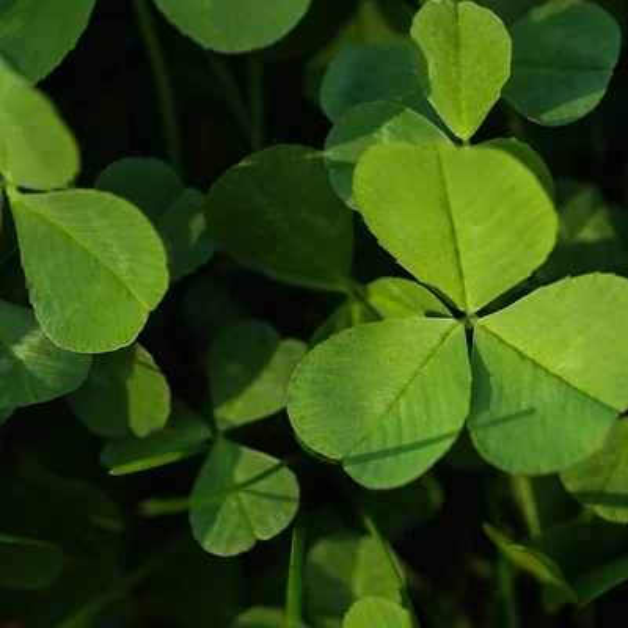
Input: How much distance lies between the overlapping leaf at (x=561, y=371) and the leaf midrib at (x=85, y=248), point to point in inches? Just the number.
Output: 1.9
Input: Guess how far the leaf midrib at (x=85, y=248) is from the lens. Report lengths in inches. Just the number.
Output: 6.3
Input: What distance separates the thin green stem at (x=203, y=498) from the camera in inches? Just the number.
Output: 6.4
